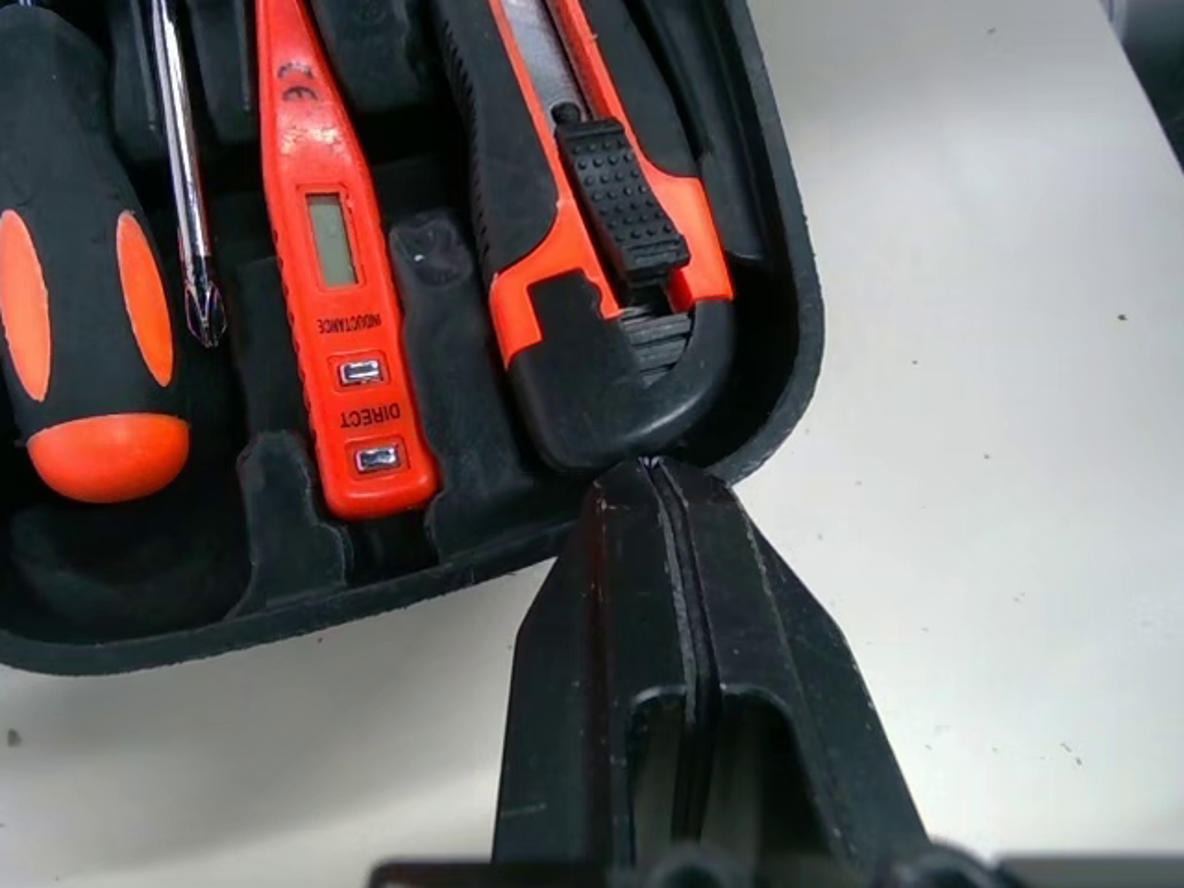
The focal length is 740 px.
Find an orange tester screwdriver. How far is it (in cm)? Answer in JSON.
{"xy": [376, 463], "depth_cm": 10.7}
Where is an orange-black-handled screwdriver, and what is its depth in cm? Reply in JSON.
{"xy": [87, 343], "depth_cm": 10.6}
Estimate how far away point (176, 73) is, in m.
0.12
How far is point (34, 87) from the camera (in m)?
0.12
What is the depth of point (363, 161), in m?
0.12
